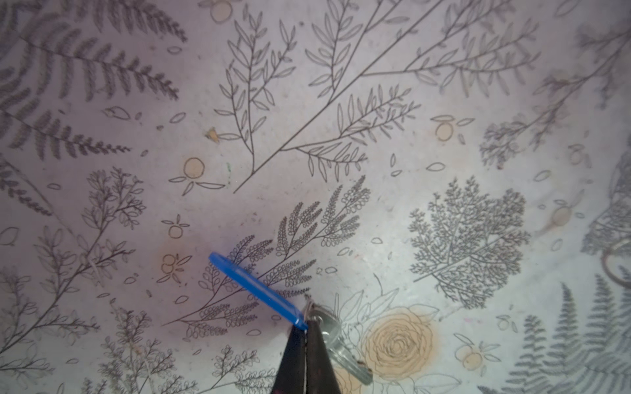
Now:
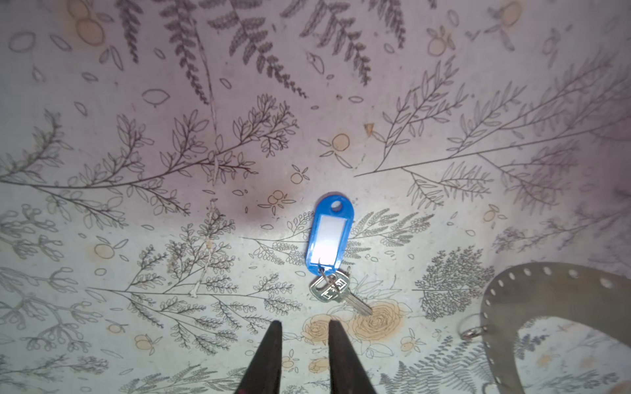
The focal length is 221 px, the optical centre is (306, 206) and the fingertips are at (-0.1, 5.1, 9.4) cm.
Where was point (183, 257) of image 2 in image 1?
[122, 376]
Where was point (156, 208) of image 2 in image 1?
[68, 338]
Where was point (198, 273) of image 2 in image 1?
[147, 386]
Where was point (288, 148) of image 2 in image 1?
[146, 208]
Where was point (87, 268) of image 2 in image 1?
out of view
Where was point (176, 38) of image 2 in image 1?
out of view
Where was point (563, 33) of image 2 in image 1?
out of view
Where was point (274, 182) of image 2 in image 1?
[156, 249]
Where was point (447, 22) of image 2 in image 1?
out of view
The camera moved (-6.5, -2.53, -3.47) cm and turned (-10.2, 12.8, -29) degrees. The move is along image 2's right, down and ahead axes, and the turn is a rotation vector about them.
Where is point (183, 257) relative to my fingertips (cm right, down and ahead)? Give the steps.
In image 1: (122, 376)
Lens distortion: small
Corrected for the turn = (122, 376) rotated by (10.2, -12.8, 29) degrees = (-27, 221)
Shift in x = -27 - 183 = -210 px
Pixels from centre = -27 - 306 = -333 px
Depth = (focal length * move right - pixels from centre * move ahead) / shift = (221 * (-6.5) - (-333) * (-3.47)) / (-210) = (-1436.5 - 1155.51) / (-210) = -2592.01 / (-210) = 12.3 cm
Right of the camera ≈ -6.8 cm
Down from the camera ≈ 2.6 cm
Offset = (right, down, depth) - fingertips = (-6.8, 2.6, 12.3) - (-0.1, 5.1, 9.4) = (-6.7, -2.5, 2.9) cm
Between the fingers? no
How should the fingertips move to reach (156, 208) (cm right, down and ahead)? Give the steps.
In image 1: (68, 338)
Lens distortion: small
Corrected for the turn = (68, 338) rotated by (10.2, -12.8, 29) degrees = (-99, 146)
Shift in x = -99 - 156 = -255 px
Pixels from centre = -99 - 306 = -405 px
Depth = (focal length * move right - pixels from centre * move ahead) / shift = (221 * (-6.5) - (-405) * (-3.47)) / (-255) = (-1436.5 - 1405.35) / (-255) = -2841.85 / (-255) = 11.1 cm
Right of the camera = (x - centre x) * depth / focal length = (156 - 306) * 11.1 / 221 = -7.5 cm
Down from the camera = (y - centre y) * depth / focal length = (208 - 206) * 11.1 / 221 = 0.1 cm
Offset = (right, down, depth) - fingertips = (-7.5, 0.1, 11.1) - (-0.1, 5.1, 9.4) = (-7.4, -5.0, 1.7) cm
Between the fingers? no
